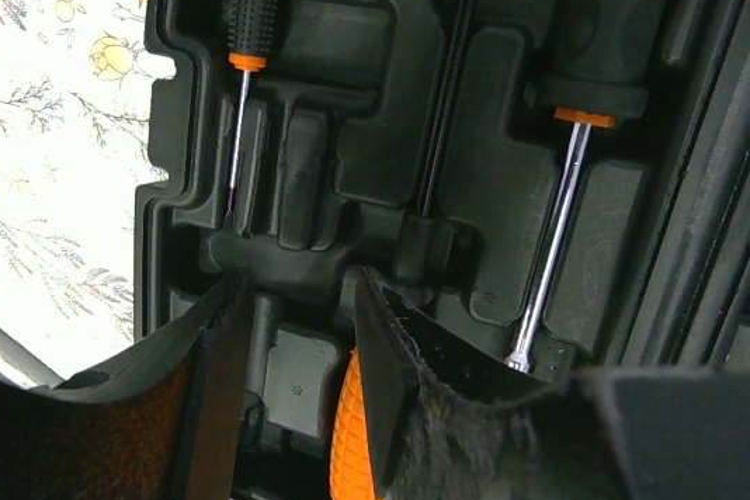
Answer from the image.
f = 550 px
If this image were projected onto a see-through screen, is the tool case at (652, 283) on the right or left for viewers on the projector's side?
Right
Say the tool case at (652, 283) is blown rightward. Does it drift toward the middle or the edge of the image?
The edge
